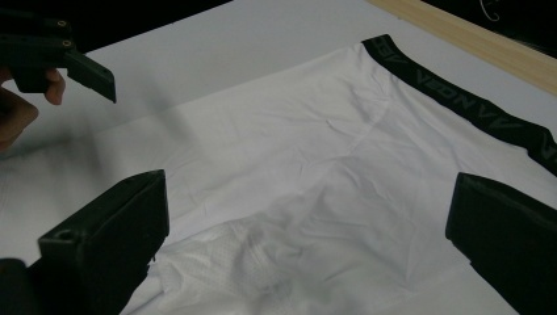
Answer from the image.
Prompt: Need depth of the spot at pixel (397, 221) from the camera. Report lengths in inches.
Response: Approx. 8.2 in

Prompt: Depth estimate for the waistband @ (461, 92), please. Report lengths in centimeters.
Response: Approx. 27.9 cm

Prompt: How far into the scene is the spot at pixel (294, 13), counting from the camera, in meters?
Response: Approx. 0.407 m

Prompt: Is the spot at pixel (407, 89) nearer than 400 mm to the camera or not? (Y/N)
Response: Y

